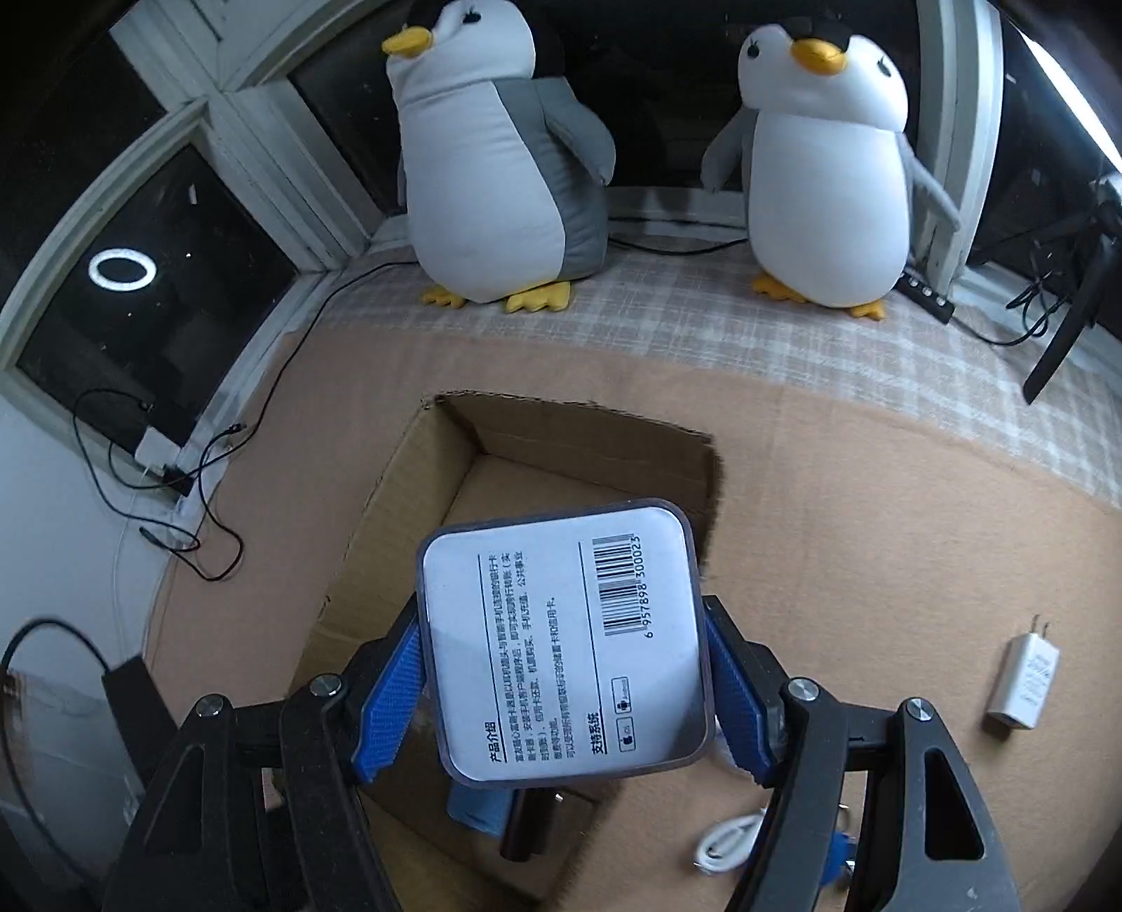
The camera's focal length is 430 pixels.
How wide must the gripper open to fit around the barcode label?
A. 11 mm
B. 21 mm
A

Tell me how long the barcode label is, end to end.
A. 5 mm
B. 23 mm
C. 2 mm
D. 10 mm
B

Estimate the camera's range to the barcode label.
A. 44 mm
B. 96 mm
B

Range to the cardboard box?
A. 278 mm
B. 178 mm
A

